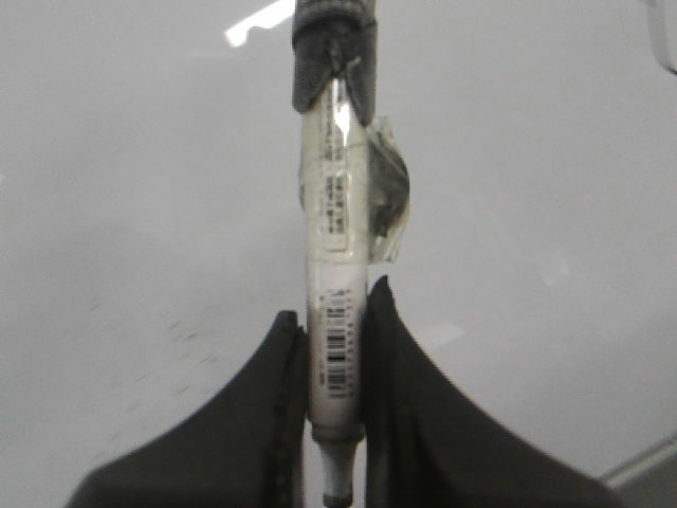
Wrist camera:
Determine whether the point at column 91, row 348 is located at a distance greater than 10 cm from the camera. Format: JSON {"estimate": true}
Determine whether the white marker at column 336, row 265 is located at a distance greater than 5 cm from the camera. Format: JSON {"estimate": true}
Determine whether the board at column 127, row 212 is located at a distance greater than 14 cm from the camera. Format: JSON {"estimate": true}
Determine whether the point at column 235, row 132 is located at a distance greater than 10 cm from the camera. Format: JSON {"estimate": true}
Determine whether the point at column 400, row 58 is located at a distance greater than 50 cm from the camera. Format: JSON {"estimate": false}
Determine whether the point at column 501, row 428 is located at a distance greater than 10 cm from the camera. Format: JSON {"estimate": false}
